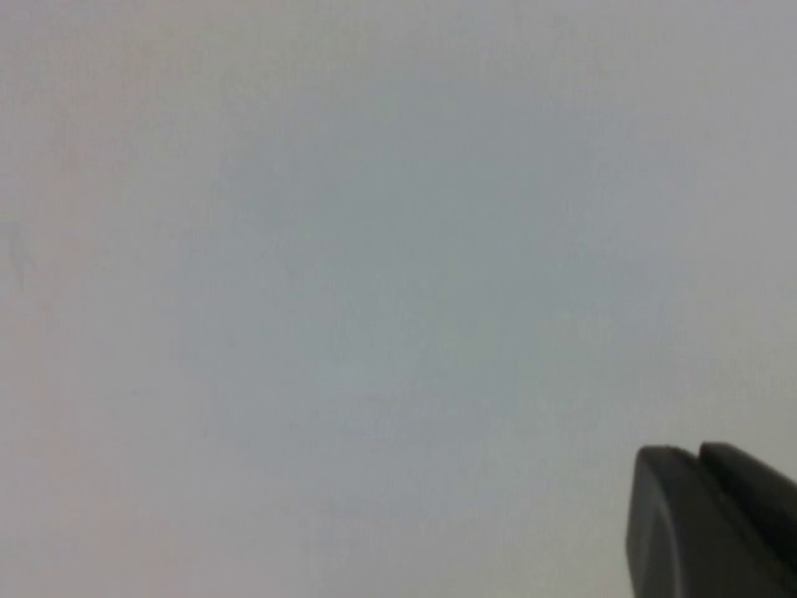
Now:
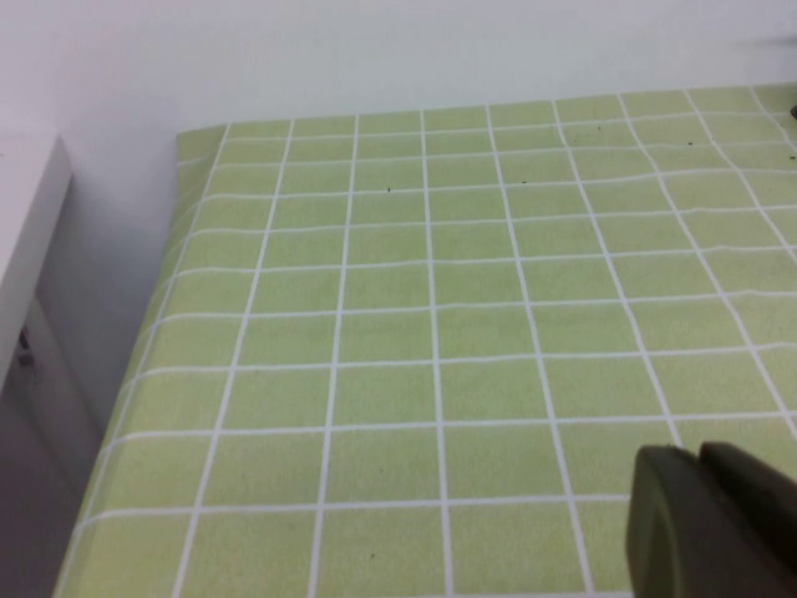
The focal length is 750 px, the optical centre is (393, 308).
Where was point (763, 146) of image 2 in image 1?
out of view
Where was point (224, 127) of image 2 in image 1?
out of view
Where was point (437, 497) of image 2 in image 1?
out of view
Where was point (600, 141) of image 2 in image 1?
out of view
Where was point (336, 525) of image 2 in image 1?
out of view
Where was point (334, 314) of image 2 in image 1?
out of view
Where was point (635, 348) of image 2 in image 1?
out of view
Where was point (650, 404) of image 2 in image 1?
out of view
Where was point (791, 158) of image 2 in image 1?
out of view
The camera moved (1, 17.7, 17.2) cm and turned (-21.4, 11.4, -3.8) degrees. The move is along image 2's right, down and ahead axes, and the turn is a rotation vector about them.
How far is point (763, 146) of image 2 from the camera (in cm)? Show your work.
In image 1: out of view, so can't triangulate
Estimated depth ≈ 43.7 cm
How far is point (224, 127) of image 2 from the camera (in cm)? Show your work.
In image 1: out of view, so can't triangulate
Estimated depth ≈ 47.2 cm
